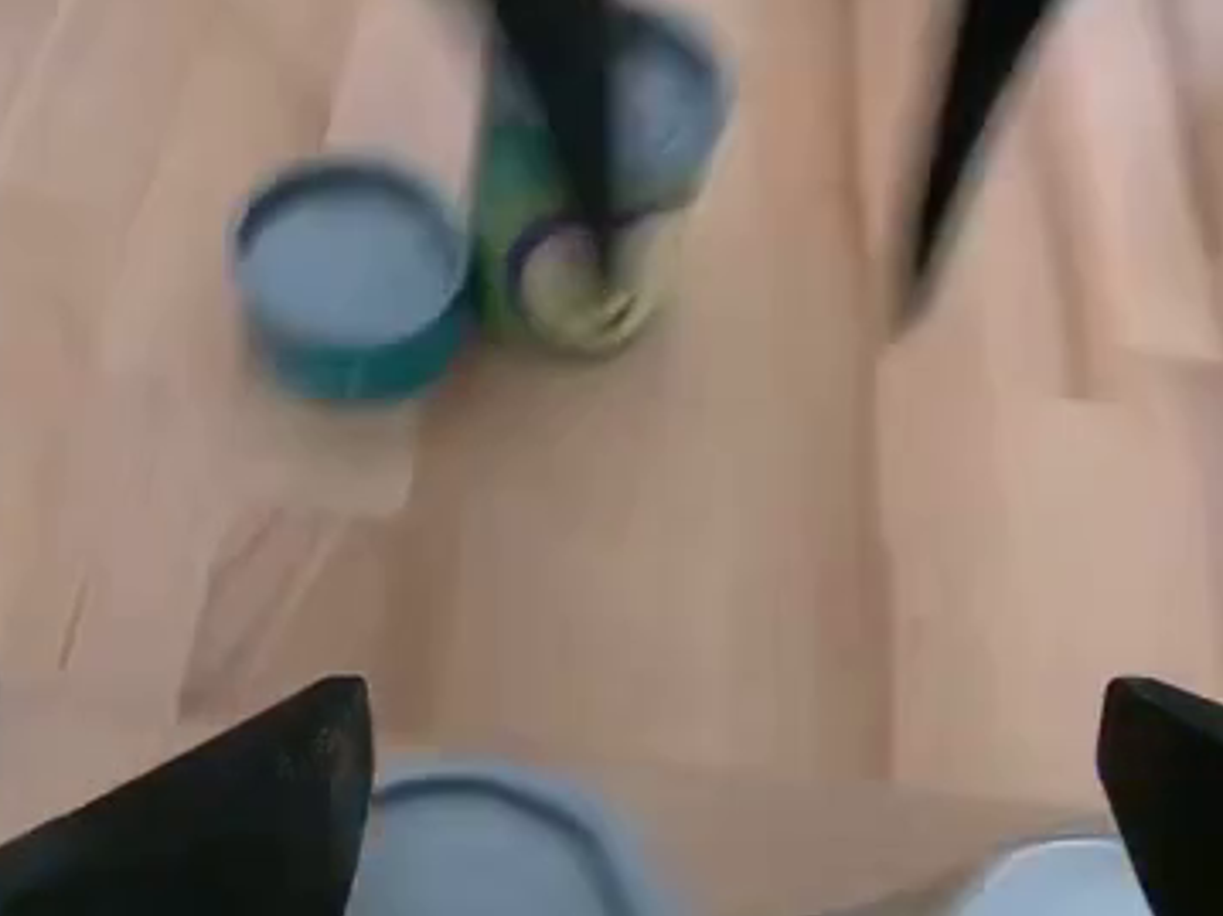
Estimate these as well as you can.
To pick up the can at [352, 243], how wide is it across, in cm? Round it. 6 cm
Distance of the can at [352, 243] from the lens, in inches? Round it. 12 in
